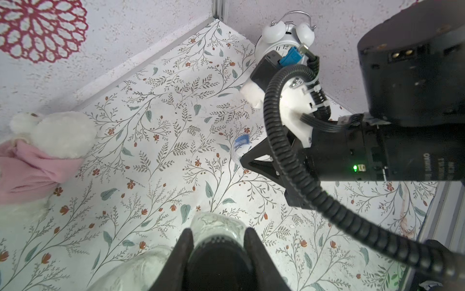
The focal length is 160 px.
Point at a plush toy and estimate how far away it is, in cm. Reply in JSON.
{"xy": [42, 155], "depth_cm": 25.3}
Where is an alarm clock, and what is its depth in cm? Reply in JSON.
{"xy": [283, 35], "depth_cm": 33.5}
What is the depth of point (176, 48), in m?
0.477
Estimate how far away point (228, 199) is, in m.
0.325
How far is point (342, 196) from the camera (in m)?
0.340
